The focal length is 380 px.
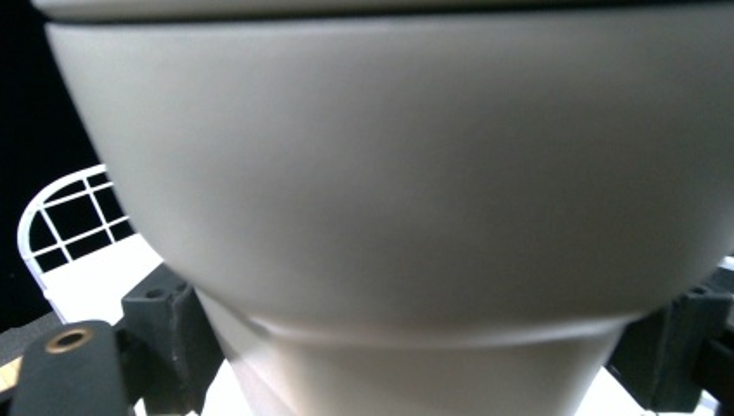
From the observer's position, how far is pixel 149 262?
223mm

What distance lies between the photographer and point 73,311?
18.8 cm

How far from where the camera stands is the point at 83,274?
8.45 inches

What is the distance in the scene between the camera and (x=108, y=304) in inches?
7.61

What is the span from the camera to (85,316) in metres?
0.185

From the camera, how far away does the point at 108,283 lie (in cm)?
20.8
